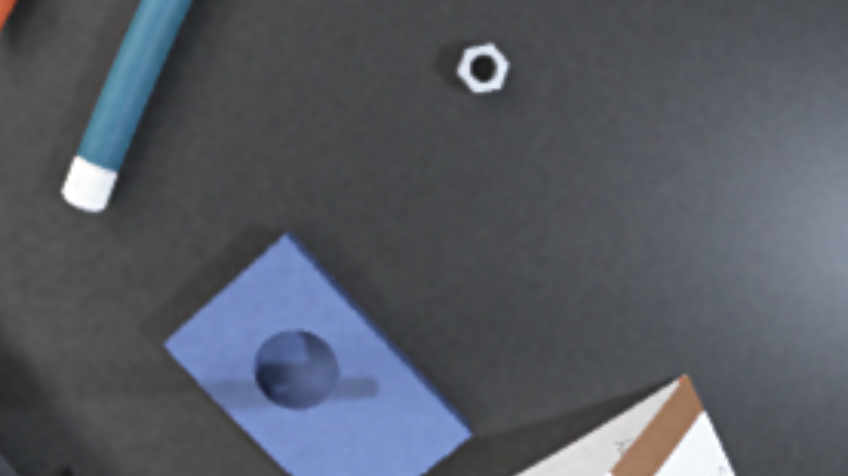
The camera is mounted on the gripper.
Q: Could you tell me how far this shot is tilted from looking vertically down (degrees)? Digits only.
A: 11
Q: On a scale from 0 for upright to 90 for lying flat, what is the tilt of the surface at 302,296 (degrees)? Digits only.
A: 90
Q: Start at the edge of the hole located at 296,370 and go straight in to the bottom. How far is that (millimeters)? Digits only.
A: 7
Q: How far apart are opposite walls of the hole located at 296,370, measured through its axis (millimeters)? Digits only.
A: 19
